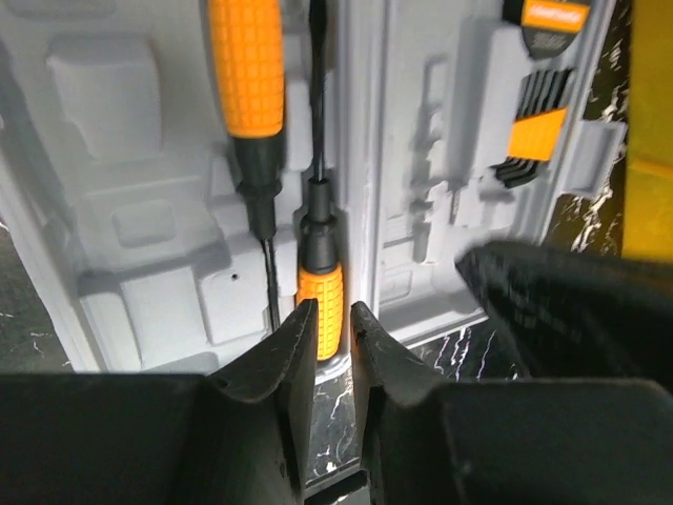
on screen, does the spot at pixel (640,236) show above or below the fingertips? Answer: above
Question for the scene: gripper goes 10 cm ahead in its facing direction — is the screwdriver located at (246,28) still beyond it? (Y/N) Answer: N
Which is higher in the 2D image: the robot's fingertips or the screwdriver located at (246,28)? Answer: the screwdriver located at (246,28)
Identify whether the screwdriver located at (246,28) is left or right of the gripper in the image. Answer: left
